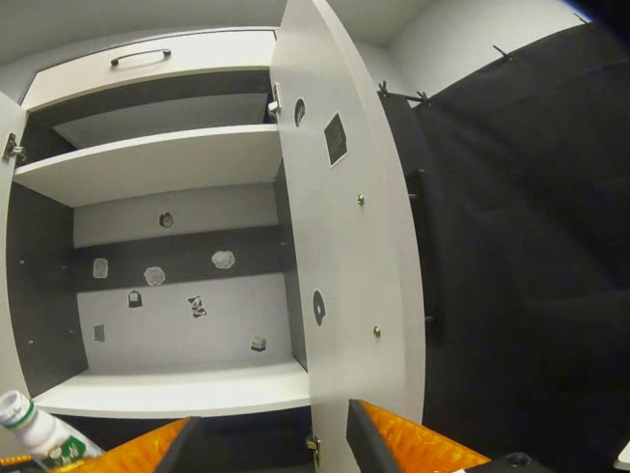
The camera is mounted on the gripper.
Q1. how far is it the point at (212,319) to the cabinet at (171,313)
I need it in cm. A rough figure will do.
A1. That's roughly 11 centimeters.

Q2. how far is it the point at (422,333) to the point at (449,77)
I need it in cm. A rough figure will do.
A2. That's roughly 228 centimeters.

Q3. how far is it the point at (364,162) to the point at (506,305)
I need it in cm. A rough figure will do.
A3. That's roughly 102 centimeters.

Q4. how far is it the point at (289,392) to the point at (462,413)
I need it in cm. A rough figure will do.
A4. That's roughly 96 centimeters.

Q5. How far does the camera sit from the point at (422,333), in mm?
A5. It's roughly 184 millimeters from the lens.

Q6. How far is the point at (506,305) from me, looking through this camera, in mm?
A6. Roughly 942 millimeters from the viewpoint.

